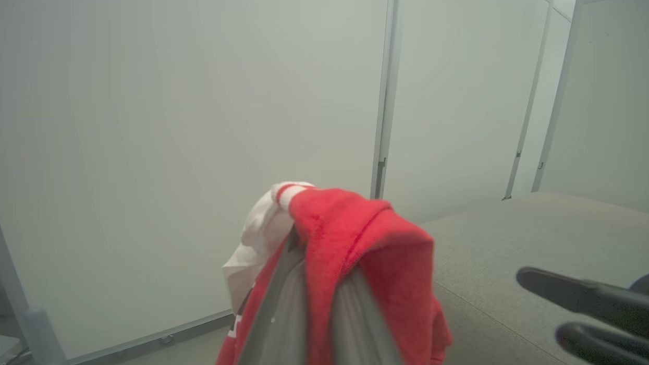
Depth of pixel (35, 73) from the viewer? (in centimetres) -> Around 40.6 cm
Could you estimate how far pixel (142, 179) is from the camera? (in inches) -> Around 21.5 in
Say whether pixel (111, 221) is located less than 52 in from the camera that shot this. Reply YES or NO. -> YES
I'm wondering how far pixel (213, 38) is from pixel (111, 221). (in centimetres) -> Around 45.6 cm
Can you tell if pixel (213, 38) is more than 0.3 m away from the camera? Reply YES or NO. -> YES
